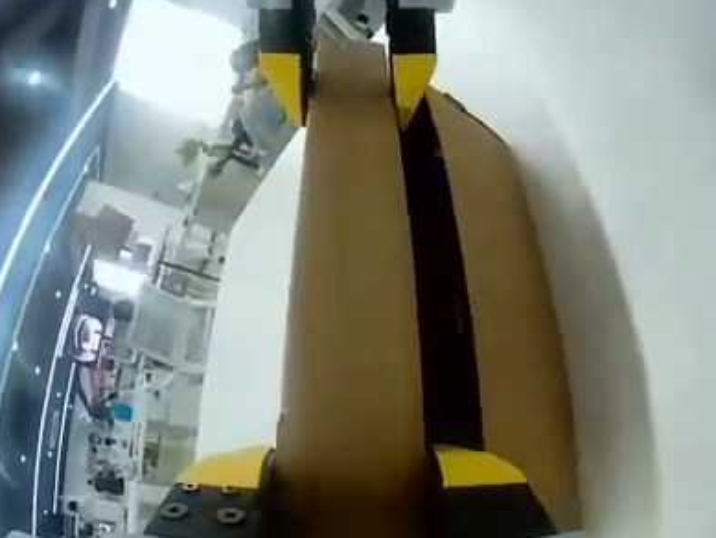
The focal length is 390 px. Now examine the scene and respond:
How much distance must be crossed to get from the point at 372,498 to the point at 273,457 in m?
0.03

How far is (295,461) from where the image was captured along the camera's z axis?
0.327 feet

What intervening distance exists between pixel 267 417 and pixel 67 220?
4897 mm

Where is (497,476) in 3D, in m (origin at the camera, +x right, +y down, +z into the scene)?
(0.037, 0.053, 0.087)

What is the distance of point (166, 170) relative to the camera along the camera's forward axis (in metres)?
4.48

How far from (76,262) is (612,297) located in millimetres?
5536

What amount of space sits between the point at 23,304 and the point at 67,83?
2595 millimetres

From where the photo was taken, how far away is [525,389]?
164 mm

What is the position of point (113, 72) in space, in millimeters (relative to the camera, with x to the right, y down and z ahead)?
(-2929, -2434, 3627)

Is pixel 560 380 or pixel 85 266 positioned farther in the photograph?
pixel 85 266

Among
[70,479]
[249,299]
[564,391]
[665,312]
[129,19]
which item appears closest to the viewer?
[665,312]

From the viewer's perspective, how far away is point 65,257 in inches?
156.37

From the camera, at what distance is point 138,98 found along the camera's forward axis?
3.91 m

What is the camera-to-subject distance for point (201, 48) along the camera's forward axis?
3.63 meters

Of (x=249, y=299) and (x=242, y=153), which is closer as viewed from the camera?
(x=249, y=299)

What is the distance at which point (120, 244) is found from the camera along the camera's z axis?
2.74m

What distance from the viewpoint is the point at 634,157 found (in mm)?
194

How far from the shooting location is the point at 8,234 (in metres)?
2.87

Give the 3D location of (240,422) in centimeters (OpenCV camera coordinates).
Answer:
(-19.8, 26.0, 60.5)

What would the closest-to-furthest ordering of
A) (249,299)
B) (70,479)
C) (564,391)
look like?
(564,391) → (249,299) → (70,479)

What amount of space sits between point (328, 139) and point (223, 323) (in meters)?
0.82

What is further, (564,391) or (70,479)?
(70,479)

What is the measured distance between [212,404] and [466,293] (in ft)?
2.60
